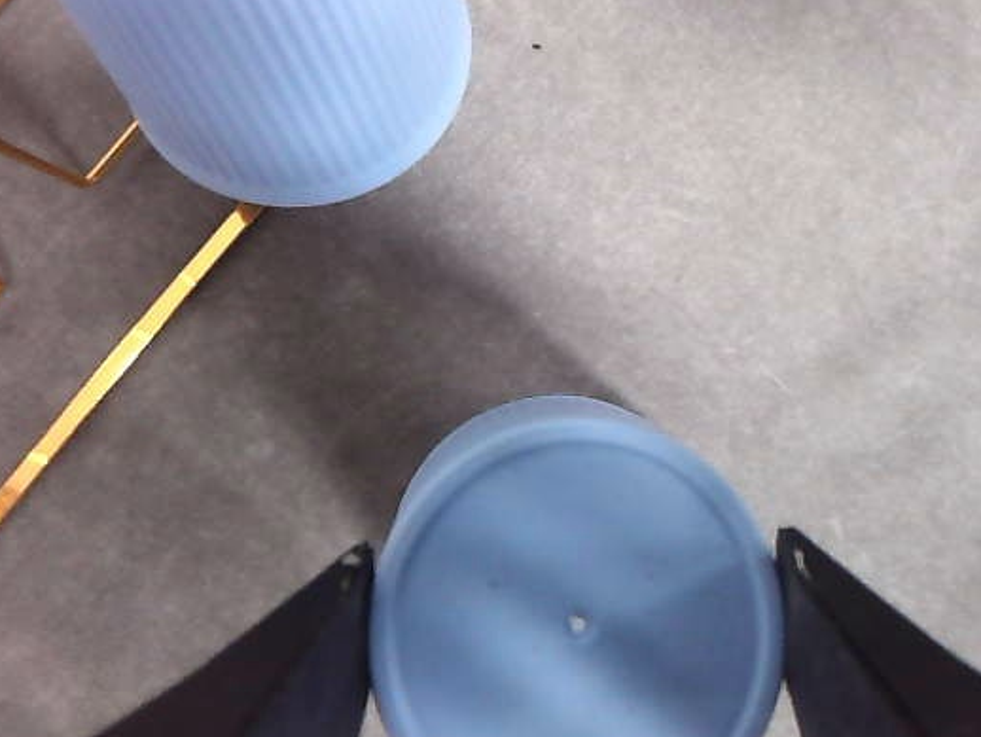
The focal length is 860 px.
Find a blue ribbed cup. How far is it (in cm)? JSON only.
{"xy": [283, 44], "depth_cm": 15.8}
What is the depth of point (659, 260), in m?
0.26
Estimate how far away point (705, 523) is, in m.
0.12
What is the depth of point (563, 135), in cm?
25.9
